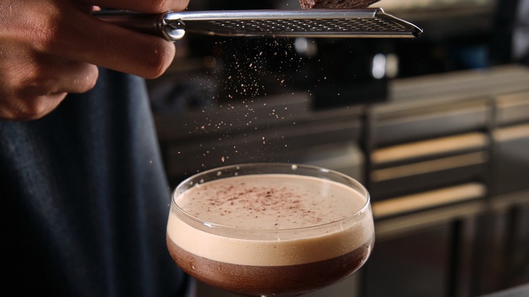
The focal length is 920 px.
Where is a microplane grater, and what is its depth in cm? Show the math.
Position in the image: (269, 24)
Edges: (95, 13), (421, 30)
Apparent size = sqrt((421 - 95)^2 + (30 - 13)^2) = 326 px
Actual size ≈ 13.8 cm
Distance = focal length * actual size / apparent size = 920 * 13.8 / 326 = 38.9 cm
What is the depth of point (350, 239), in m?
0.434
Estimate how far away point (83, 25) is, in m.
0.419
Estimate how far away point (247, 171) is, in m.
0.499
